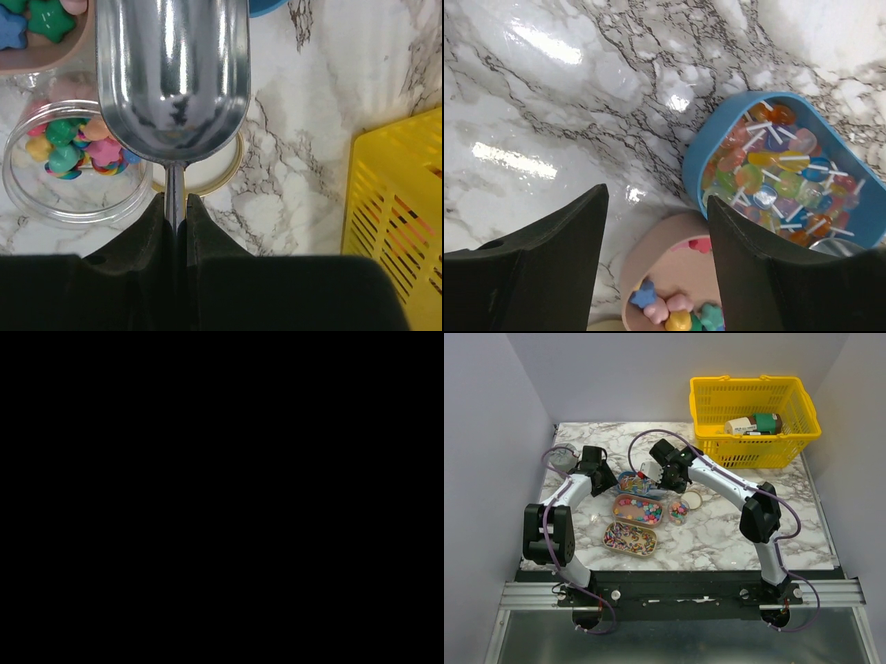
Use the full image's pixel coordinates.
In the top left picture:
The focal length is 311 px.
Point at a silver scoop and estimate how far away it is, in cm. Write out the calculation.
Location: (172, 54)
Endpoints: (100, 109), (248, 106)
Apparent span = √((248 − 100)² + (109 − 106)²) = 148 px
Real span ≈ 5.4 cm
Depth = focal length × real span ÷ apparent span = 311 × 5.4 ÷ 148 = 11.3 cm
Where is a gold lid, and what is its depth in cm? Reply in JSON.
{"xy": [227, 176], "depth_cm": 27.3}
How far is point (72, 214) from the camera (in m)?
0.27
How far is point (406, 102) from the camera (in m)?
0.28
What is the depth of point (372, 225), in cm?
29.8
